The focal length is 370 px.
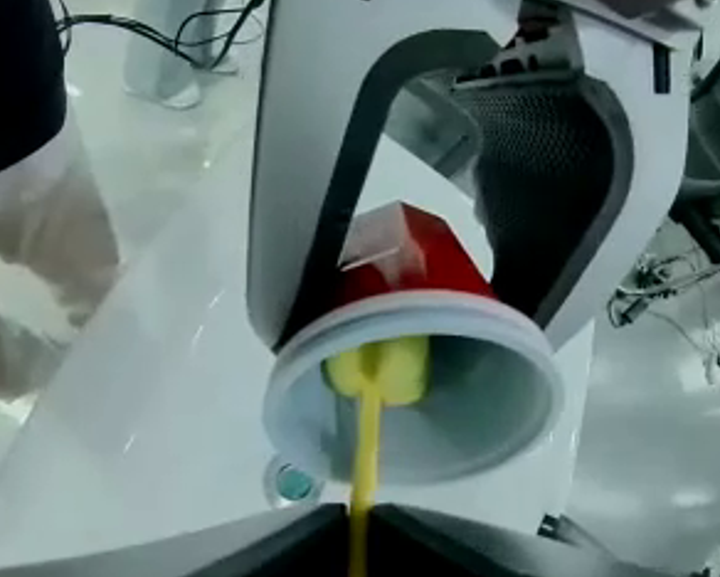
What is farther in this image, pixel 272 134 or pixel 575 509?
pixel 575 509

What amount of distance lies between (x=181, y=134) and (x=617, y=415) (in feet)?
5.837

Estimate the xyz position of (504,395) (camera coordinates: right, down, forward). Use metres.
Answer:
(0.048, 0.035, 0.115)

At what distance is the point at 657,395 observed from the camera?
1.354 meters

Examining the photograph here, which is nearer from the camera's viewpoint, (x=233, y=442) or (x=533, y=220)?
(x=533, y=220)

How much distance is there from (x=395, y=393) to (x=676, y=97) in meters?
0.144

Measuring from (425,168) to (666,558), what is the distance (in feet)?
6.312

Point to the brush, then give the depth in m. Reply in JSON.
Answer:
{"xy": [356, 514], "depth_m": 0.083}

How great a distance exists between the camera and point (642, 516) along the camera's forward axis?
3.610 ft

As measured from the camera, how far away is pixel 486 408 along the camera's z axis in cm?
11.9

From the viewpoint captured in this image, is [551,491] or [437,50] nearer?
[437,50]

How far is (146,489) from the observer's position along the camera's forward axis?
198mm

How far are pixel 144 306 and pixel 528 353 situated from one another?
0.794ft

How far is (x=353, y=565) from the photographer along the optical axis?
0.078 m

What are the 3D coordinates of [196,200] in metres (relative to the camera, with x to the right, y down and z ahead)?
(-0.129, -0.071, 0.280)

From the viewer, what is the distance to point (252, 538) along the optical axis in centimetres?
6.0

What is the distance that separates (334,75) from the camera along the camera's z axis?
0.094m

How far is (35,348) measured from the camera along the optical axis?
2.255 feet
